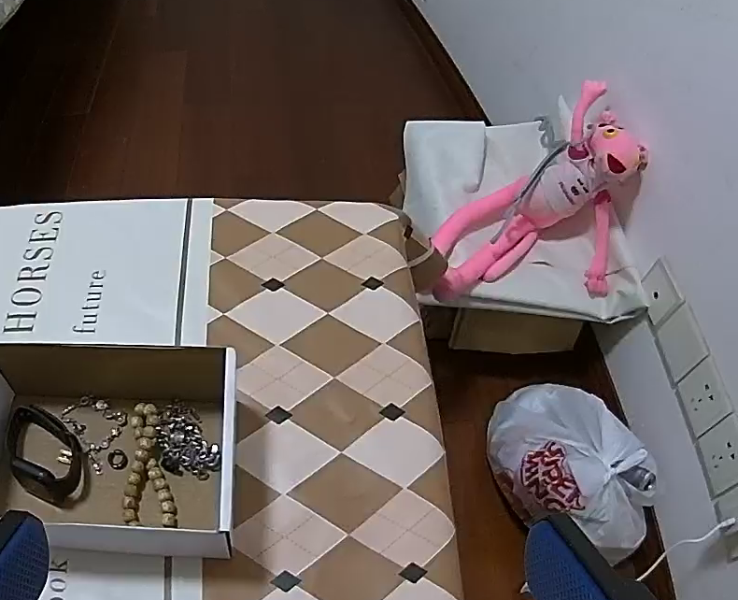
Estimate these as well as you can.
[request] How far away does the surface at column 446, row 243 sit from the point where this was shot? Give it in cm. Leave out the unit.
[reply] 88.1
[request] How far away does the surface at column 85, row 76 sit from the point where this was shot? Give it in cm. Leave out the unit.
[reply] 141.4
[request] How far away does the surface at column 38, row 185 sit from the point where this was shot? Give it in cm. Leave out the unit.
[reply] 112.7
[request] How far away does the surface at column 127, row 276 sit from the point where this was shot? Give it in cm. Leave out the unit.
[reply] 45.8
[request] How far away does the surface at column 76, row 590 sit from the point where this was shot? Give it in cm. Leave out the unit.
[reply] 29.8
